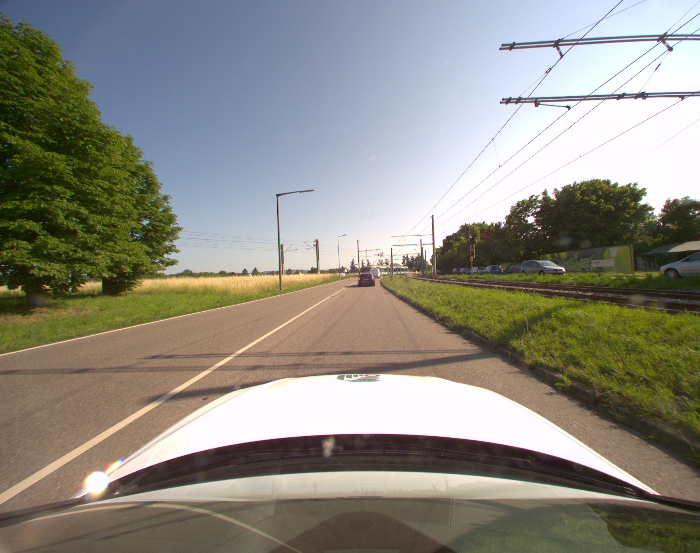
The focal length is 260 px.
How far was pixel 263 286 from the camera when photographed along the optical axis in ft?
77.7

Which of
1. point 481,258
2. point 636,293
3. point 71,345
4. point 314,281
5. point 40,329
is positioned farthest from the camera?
point 481,258

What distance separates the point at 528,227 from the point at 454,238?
65.0 ft

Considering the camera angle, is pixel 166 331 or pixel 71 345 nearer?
pixel 71 345

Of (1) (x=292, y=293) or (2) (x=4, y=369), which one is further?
(1) (x=292, y=293)

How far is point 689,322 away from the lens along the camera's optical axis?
11.4 ft

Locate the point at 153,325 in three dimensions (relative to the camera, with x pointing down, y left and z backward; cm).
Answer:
(158, 639, -832)

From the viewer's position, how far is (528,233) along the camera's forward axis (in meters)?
48.6

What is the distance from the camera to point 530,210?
46049mm

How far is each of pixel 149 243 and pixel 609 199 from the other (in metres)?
60.8

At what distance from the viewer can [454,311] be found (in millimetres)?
7724

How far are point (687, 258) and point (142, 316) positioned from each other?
25.2 metres

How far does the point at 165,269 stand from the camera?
1925 cm

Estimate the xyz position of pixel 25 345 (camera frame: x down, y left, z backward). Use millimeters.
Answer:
(1616, 7637, -6067)

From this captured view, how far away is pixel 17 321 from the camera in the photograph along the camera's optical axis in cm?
824

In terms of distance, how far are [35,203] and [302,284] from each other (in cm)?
2368

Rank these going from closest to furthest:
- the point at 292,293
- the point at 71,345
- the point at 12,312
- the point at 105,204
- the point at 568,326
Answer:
the point at 568,326 < the point at 71,345 < the point at 12,312 < the point at 105,204 < the point at 292,293

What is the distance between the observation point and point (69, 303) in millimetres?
11591

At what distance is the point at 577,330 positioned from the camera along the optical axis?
4.25 metres

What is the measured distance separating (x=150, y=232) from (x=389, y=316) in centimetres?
1667

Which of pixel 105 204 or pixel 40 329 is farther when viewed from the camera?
pixel 105 204

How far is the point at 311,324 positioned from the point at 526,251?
175 ft

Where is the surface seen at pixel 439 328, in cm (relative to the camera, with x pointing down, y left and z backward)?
(139, -223, -691)
